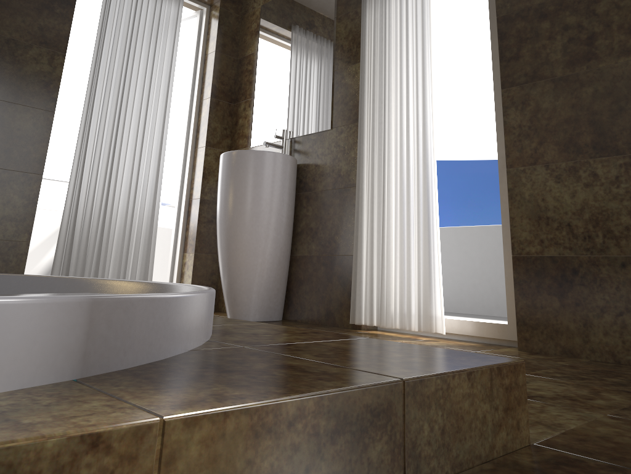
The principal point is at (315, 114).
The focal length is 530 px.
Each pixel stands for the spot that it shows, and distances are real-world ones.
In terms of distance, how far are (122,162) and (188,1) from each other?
139 cm

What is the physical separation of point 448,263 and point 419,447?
4.82 m

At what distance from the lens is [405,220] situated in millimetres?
2541

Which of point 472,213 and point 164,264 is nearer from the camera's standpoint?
point 164,264

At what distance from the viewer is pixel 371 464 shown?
60 cm

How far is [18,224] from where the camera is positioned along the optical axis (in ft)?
9.13

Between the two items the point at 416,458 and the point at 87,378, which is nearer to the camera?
the point at 87,378

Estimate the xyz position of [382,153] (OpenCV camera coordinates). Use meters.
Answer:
(0.35, 0.20, 2.74)

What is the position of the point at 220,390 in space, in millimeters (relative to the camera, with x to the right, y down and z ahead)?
(-99, 288, 556)

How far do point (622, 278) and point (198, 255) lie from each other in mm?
2475

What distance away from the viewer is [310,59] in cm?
338

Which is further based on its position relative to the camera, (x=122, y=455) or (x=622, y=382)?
(x=622, y=382)

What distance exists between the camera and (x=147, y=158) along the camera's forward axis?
331 centimetres

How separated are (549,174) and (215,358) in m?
1.74

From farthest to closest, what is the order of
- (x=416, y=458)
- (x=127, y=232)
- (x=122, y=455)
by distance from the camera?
(x=127, y=232) → (x=416, y=458) → (x=122, y=455)

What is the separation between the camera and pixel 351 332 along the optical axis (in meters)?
2.47

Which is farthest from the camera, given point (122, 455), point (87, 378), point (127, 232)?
point (127, 232)

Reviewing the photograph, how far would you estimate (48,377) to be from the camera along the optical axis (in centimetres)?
55

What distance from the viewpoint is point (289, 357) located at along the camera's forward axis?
2.66ft

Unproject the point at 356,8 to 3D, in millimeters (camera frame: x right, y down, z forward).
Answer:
(245, -634, 3190)

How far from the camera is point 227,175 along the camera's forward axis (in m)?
2.97

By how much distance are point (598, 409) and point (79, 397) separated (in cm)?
108

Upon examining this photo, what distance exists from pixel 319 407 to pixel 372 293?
208cm
